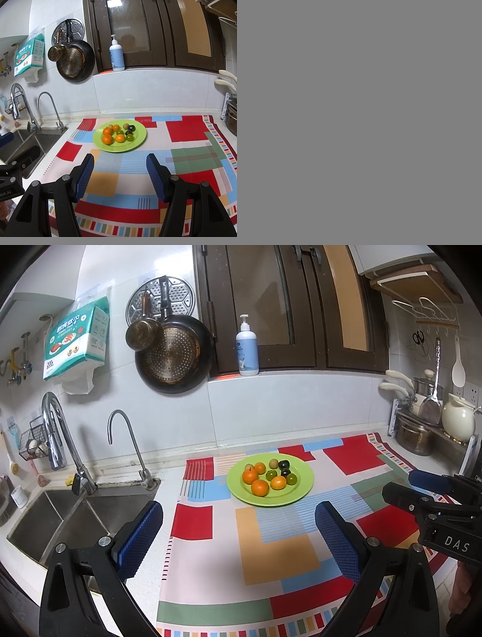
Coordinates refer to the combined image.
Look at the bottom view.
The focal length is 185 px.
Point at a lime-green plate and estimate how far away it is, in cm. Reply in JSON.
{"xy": [301, 486], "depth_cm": 41.1}
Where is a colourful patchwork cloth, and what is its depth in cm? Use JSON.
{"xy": [280, 540], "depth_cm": 30.2}
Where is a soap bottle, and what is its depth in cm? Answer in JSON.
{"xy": [247, 348], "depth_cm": 46.0}
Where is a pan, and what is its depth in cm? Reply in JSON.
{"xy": [173, 353], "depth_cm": 40.5}
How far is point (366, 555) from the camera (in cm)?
5.6
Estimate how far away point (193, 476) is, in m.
0.504
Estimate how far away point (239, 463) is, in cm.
51.7
